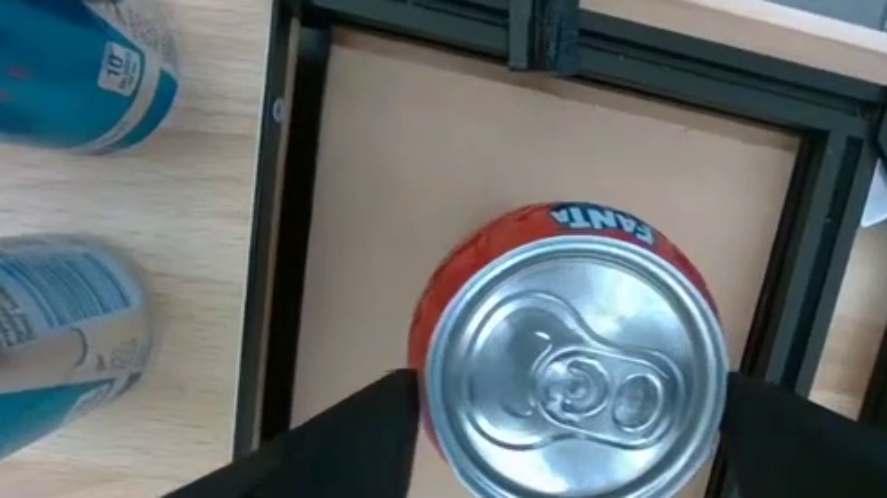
if the gripper shifts left, is it moving toward the blue can near x=56, y=76?
Answer:
Yes
With respect to the silver-topped can near x=569, y=347, what is the relative position of the white can near x=45, y=320 along the camera's left/right, up/down and forward/back axes? Measure in inches. Positive means right and down and forward.
Answer:
(-4.7, -0.1, +1.3)
Relative to the blue can near x=56, y=76, is the white can near x=45, y=320 up or down in the image?
Answer:
down
